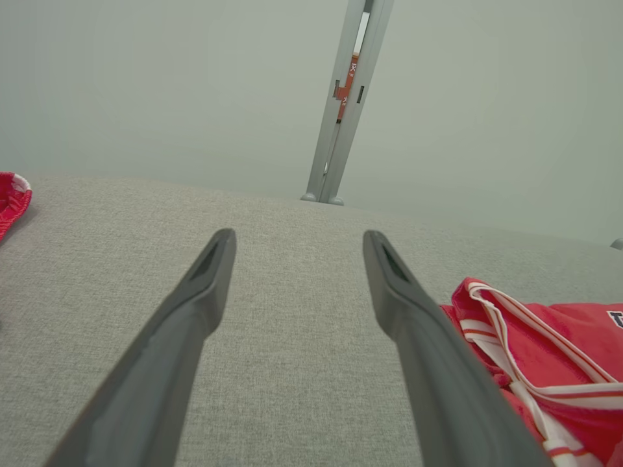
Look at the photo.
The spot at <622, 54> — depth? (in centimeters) About 68.7 cm
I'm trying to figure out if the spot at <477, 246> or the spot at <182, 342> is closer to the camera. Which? The spot at <182, 342>
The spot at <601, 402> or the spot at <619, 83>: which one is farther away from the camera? The spot at <619, 83>
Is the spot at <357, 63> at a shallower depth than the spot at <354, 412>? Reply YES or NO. NO
